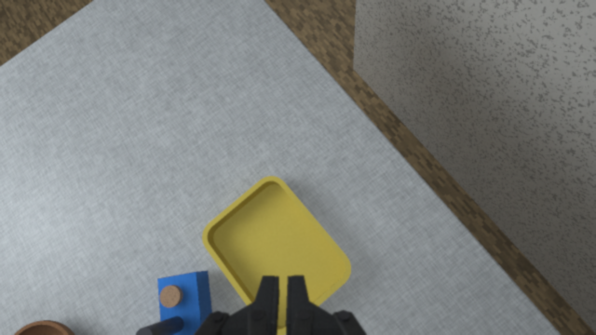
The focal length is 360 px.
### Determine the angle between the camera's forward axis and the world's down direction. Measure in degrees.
16°

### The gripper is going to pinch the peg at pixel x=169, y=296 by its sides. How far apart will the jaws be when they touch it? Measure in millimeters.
22 millimeters

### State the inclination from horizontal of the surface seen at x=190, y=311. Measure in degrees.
0°

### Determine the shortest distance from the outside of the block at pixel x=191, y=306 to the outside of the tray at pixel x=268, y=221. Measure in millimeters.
19 millimeters

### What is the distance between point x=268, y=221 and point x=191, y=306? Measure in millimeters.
122 millimeters

